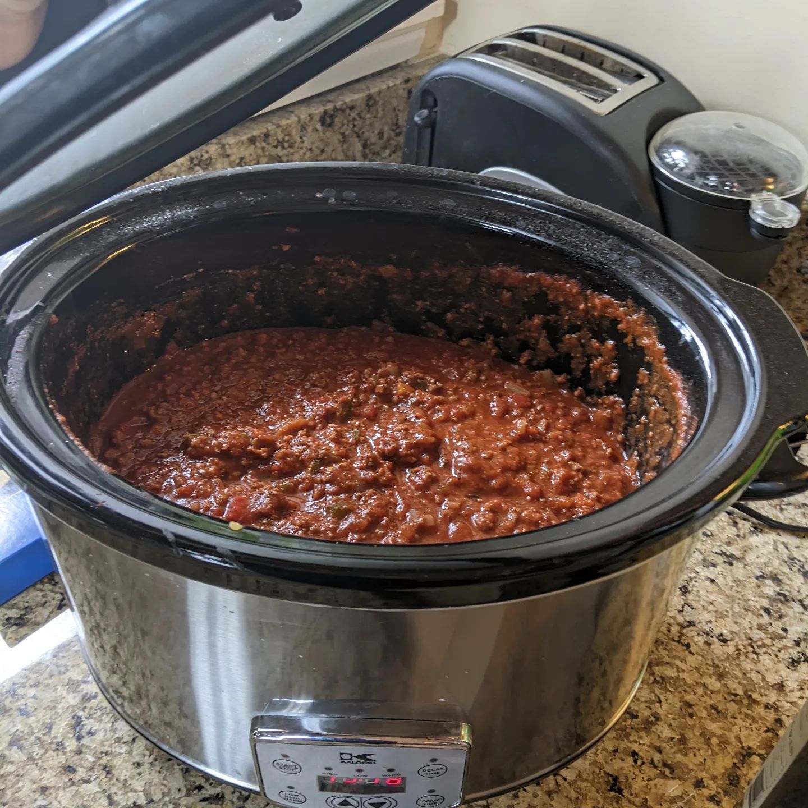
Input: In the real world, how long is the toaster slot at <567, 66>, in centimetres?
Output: 14.9 cm
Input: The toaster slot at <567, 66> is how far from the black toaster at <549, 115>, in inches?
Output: 3.2 in
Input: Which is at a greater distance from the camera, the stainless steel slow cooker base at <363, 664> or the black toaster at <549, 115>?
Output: The black toaster
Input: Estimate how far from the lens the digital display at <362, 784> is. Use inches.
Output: 24.1 in
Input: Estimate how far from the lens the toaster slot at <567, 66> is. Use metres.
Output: 0.926 m
